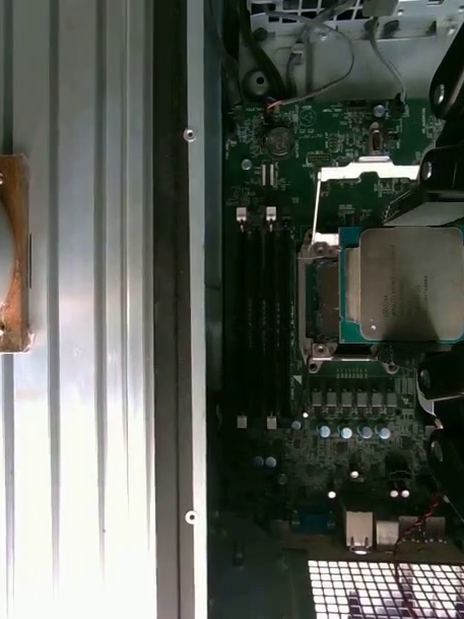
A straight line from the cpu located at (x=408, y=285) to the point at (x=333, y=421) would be 16.4 centimeters long.
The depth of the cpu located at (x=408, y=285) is 14.8 centimeters.
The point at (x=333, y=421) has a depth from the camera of 28.6 centimeters.
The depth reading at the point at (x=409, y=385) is 28.1 centimeters.
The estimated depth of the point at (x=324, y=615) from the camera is 20.7 centimeters.
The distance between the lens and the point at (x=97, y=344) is 32.4 centimeters.
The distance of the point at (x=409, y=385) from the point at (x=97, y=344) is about 23.9 centimeters.
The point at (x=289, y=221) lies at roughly 28.6 centimeters from the camera.
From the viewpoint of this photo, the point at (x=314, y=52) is 30.1 centimeters away.
